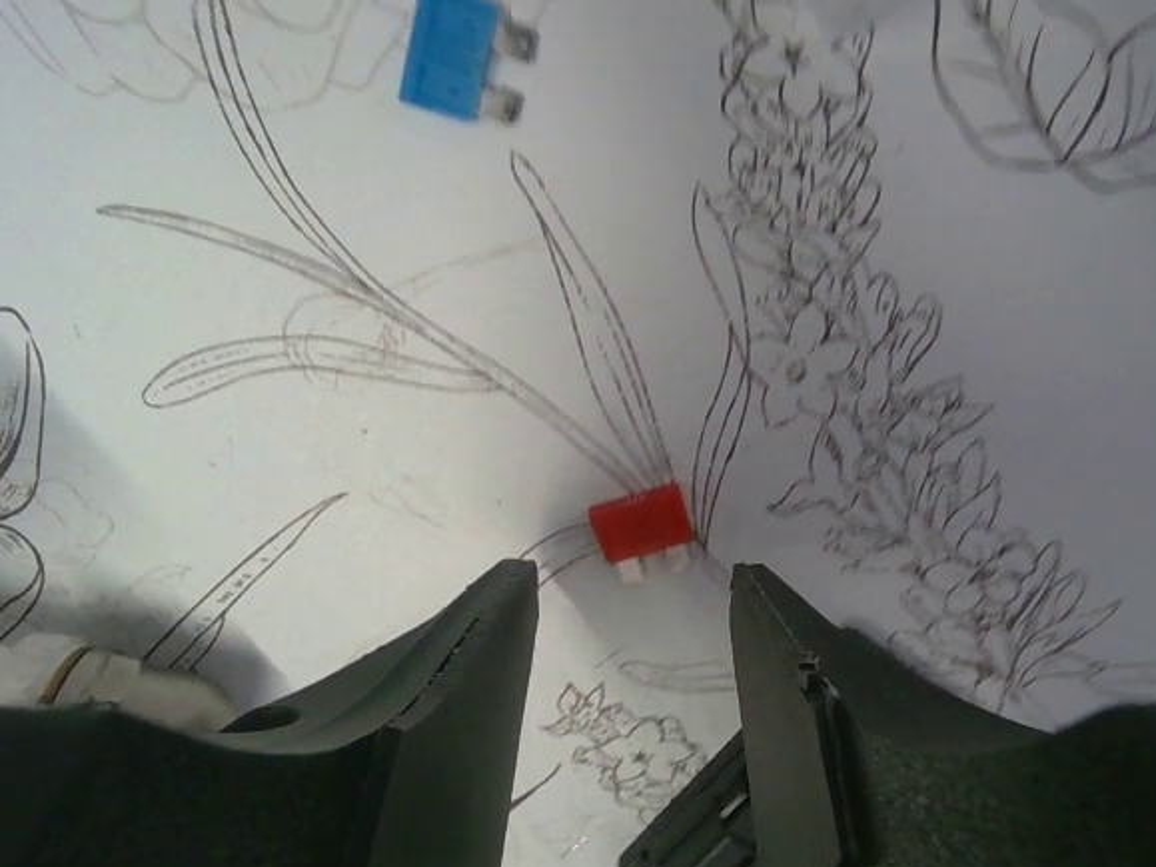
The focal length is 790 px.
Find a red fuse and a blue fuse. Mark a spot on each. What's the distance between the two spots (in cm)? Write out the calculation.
Red fuse: at (641, 524), depth ≈ 15.8 cm
Blue fuse: at (460, 34), depth ≈ 12.6 cm
Gap across the image ≈ 8.6 cm
Depth gap = 15.8 - 12.6 = 3.2 cm
Distance = sqrt(gap across the image^2 + depth gap^2) = sqrt(8.6^2 + 3.2^2) = 9.2 cm
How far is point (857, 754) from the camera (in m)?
0.066
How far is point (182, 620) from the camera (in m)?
0.163
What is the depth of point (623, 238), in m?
0.141
